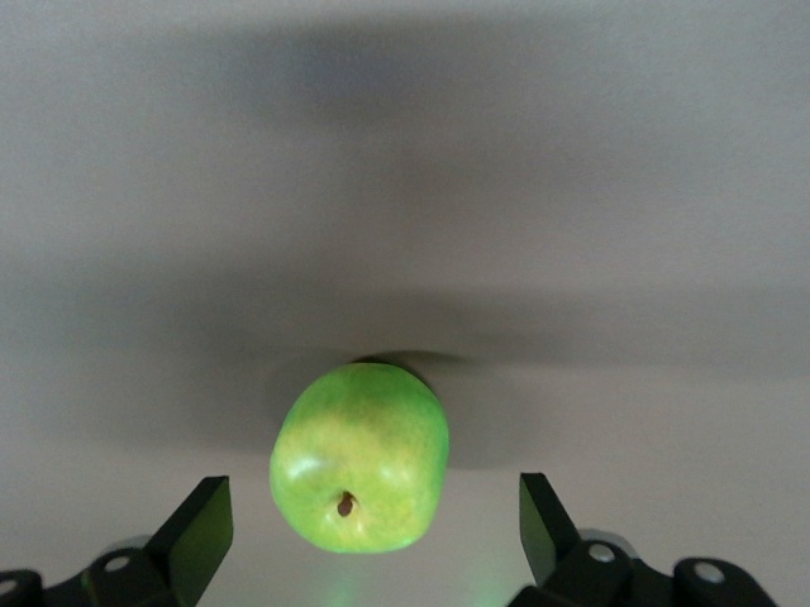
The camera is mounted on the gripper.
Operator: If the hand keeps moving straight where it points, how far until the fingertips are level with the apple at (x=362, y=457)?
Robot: 1.1 inches.
